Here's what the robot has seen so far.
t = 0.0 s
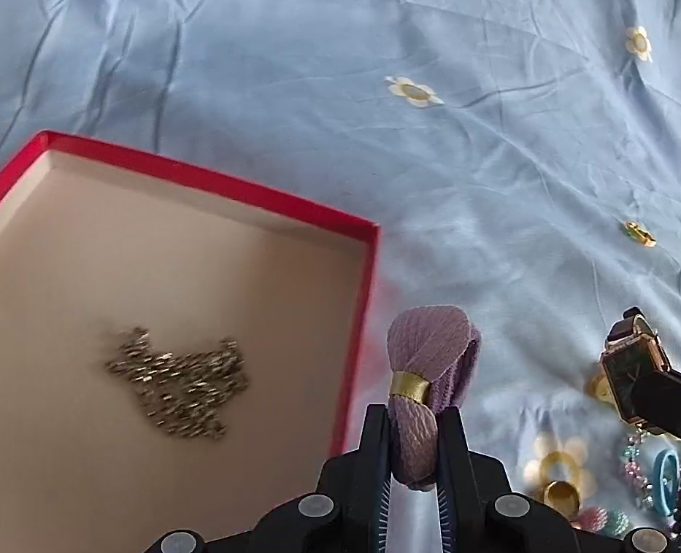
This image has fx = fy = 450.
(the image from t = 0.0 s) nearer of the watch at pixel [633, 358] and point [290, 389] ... the watch at pixel [633, 358]
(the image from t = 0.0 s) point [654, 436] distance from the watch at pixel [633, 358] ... 12 cm
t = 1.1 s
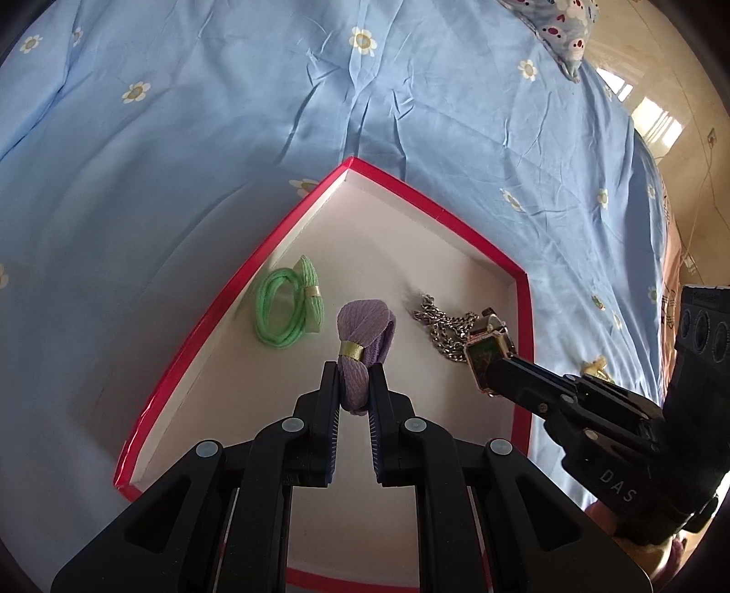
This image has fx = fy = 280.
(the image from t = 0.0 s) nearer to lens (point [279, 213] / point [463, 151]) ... point [279, 213]
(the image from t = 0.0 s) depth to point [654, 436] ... 20 cm
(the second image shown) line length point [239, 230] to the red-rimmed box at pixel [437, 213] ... 17 cm
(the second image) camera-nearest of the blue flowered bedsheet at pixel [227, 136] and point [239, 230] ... point [239, 230]
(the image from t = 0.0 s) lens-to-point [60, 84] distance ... 29 cm
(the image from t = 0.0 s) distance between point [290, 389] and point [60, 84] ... 31 cm
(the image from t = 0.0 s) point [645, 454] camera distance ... 20 cm
